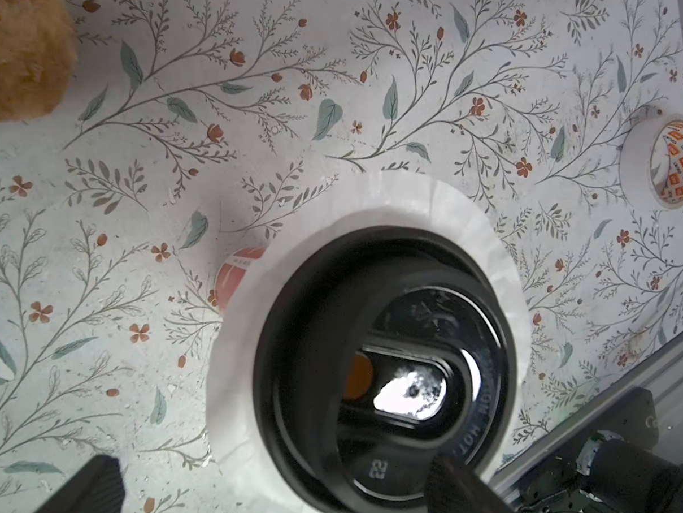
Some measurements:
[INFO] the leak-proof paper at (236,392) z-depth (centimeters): 11.0
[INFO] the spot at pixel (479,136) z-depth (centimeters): 36.0
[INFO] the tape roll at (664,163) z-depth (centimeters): 45.3
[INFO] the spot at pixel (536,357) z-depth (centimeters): 41.6
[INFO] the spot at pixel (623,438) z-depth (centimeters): 46.6
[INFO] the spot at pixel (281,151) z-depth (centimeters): 28.3
